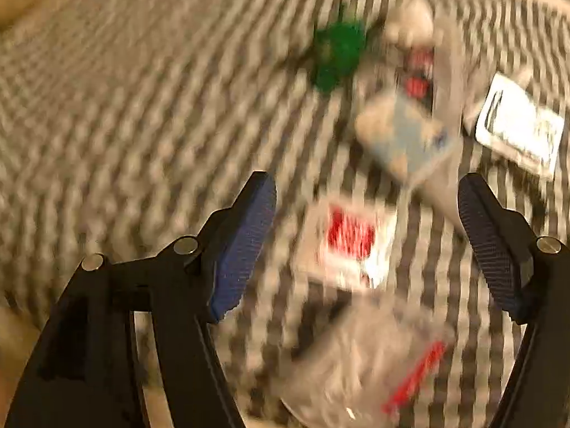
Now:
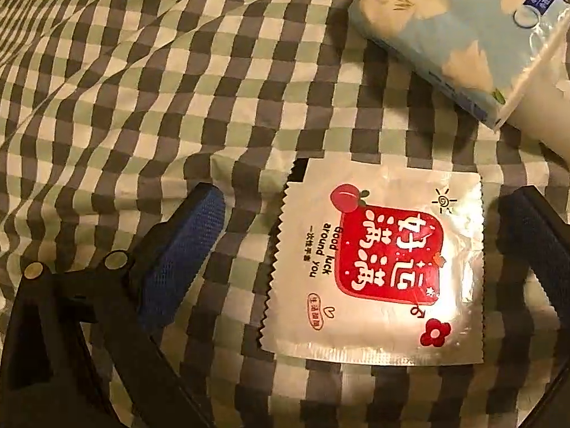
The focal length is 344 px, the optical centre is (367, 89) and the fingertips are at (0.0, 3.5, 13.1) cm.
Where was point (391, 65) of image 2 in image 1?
[363, 155]
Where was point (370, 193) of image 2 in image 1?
[346, 210]
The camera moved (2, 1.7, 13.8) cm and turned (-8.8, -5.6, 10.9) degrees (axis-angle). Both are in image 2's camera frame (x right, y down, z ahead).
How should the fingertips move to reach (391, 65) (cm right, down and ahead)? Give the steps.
Match in image 1: (363, 155)
Lens distortion: small
Without the rotation = (363, 155) rotated by (8.8, 5.6, -10.9) degrees = (404, 98)
Shift in y = 98 − 65 = 33 px
Pixels from centre = 98 − 89 = 9 px
Depth = (focal length × move down − pixels from centre × move ahead) / shift = (344 × 1.7 − 9 × 13.8) / 33 = (584.8 − 124.2) / 33 = 460.6 / 33 = 14.0 cm
Right of the camera = (x − centre x) × depth / focal length = (391 − 367) × 14.0 / 344 = 1.0 cm
Down from the camera = (y − centre y) × depth / focal length = (65 − 89) × 14.0 / 344 = -1.0 cm
From the fingertips = (right, down, depth) − fingertips = (1.0, -1.0, 14.0) − (0.0, 3.5, 13.1) = (1.0, -4.5, 0.9) cm
If I closed now, would that point be between the fingertips? no
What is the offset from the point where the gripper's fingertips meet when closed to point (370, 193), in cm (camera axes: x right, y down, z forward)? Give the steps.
Match in image 1: (346, 210)
Lens distortion: too large to triangulate
Depth by eye ≈ 10.4 cm
Right of the camera = (x − centre x) × depth / focal length = (370 − 367) × 10.4 / 344 = 0.1 cm
Down from the camera = (y − centre y) × depth / focal length = (193 − 89) × 10.4 / 344 = 3.1 cm
From the fingertips = (right, down, depth) − fingertips = (0.1, 3.1, 10.4) − (0.0, 3.5, 13.1) = (0.1, -0.4, -2.7) cm
If I closed now, would that point be between the fingertips? yes
